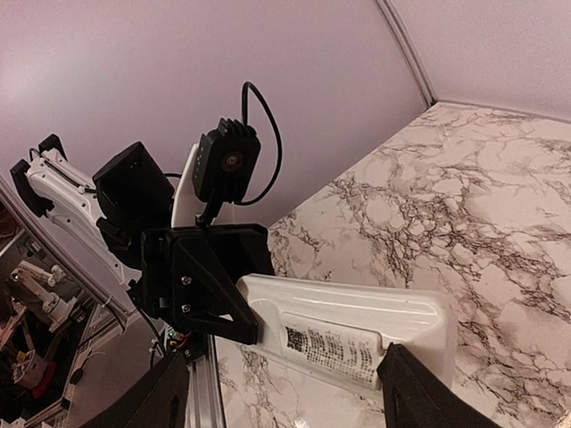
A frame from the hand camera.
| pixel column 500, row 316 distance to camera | 24.5 cm |
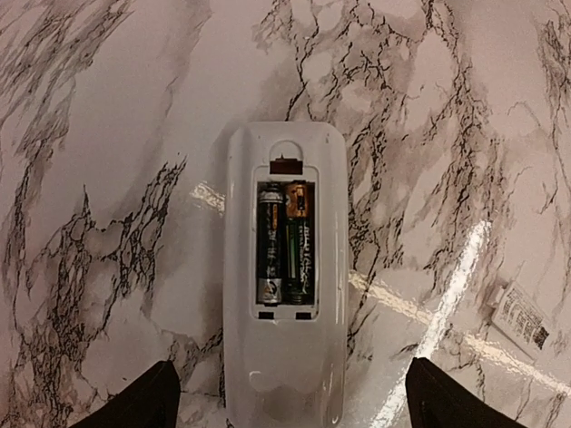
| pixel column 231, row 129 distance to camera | 13.9 cm |
